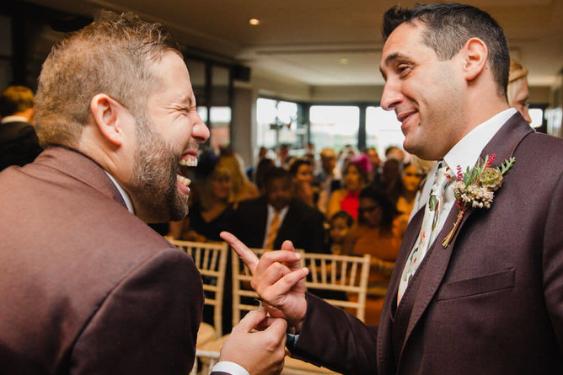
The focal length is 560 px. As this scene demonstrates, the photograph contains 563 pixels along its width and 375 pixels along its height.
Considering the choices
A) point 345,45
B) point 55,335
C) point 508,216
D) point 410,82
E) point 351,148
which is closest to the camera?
point 55,335

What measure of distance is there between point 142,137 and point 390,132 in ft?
53.4

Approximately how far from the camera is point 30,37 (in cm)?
649

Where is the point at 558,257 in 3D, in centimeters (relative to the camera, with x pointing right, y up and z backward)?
(46, -12, -90)

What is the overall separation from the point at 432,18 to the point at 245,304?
272 cm

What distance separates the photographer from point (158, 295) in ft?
2.71

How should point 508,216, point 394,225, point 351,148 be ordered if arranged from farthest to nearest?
point 351,148 → point 394,225 → point 508,216

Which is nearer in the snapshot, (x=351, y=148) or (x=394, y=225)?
(x=394, y=225)

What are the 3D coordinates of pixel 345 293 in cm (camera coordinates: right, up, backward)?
(46, -76, -391)

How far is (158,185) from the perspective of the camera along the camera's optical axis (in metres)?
1.13

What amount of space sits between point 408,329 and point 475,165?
1.21 feet

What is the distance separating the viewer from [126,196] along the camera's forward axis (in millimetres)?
1136

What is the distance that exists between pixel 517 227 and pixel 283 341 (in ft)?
1.76

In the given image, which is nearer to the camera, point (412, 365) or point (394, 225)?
point (412, 365)

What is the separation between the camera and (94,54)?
108 centimetres

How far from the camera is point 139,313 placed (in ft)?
2.65

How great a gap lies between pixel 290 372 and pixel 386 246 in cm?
165

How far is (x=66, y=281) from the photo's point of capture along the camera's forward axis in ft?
2.61

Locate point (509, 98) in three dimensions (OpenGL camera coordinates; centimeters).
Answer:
(89, 35, -215)

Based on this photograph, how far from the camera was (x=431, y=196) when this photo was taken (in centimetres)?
132

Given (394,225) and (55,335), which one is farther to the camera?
(394,225)

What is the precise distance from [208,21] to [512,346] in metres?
7.19

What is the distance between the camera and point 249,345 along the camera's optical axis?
1.11m
